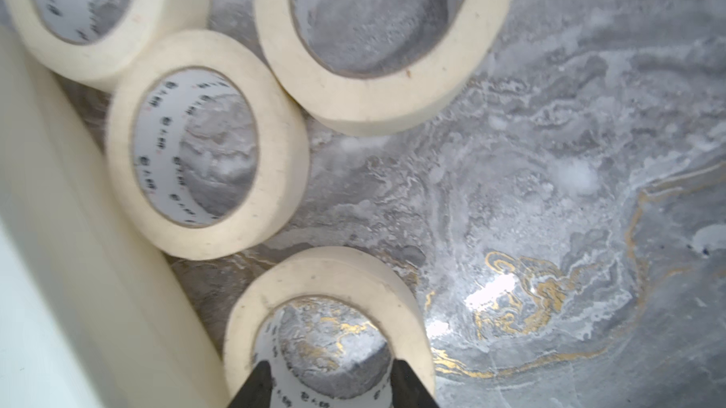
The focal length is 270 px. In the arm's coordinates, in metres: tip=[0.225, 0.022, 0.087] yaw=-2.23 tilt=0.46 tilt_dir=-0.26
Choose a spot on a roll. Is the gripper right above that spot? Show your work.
Roll: at (327, 275)
Where the gripper would land: (359, 303)
Gap right in the image ≈ -0.012 m
Gap up in the image ≈ 0.025 m
Image right, in the arm's axes = (cos(yaw), sin(yaw)) = (cos(-2.23), sin(-2.23)) = (-0.612, -0.790)
Image up, in the arm's axes = (-sin(yaw), cos(yaw)) = (0.790, -0.612)
Move = gap right * image right + gap up * image up = -0.012 * (-0.612, -0.790) + 0.025 * (0.790, -0.612) = (0.027, -0.006) m
Target = tip + move = (0.225, 0.022) + (0.027, -0.006) = (0.252, 0.016) m
Length of the move = sqrt(0.027^2 + (-0.006)^2) = 0.028 m
Lined up (within 0.02 m)? 0.028 >= 0.02, so no
